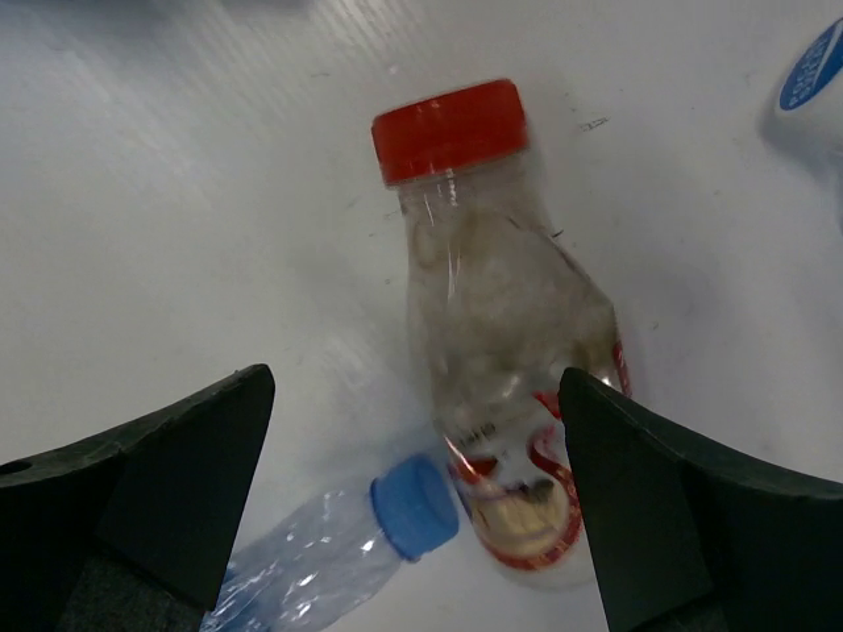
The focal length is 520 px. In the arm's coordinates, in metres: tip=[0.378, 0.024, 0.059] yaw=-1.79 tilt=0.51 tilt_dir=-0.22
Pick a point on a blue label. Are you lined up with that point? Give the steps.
Blue label: at (821, 62)
Going straight down, the gripper lands at: (417, 331)
Offset right in the picture: about 0.102 m
Offset up in the picture: about 0.083 m
Picture right, in the arm's axes = (cos(yaw), sin(yaw)) = (cos(-1.79), sin(-1.79)) = (-0.217, -0.976)
Picture up, in the arm's axes = (-sin(yaw), cos(yaw)) = (0.976, -0.217)
Move = offset right * picture right + offset up * picture up = 0.102 * (-0.217, -0.976) + 0.083 * (0.976, -0.217) = (0.059, -0.118) m
Target = tip + move = (0.378, 0.024) + (0.059, -0.118) = (0.437, -0.094) m
Length of the move = sqrt(0.059^2 + (-0.118)^2) = 0.132 m
Lined up (within 0.02 m)? 0.132 >= 0.02, so no
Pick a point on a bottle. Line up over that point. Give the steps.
Bottle: at (323, 562)
Going straight down, the gripper lands at: (417, 331)
Offset right in the picture: about -0.043 m
Offset up in the picture: about -0.114 m
Picture right, in the arm's axes = (cos(yaw), sin(yaw)) = (cos(-1.79), sin(-1.79)) = (-0.217, -0.976)
Picture up, in the arm's axes = (-sin(yaw), cos(yaw)) = (0.976, -0.217)
Move = offset right * picture right + offset up * picture up = -0.043 * (-0.217, -0.976) + (-0.114) * (0.976, -0.217) = (-0.102, 0.067) m
Target = tip + move = (0.378, 0.024) + (-0.102, 0.067) = (0.276, 0.091) m
Length of the move = sqrt((-0.102)^2 + 0.067^2) = 0.122 m
Lined up before moving (within 0.02 m)? 0.122 >= 0.02, so no
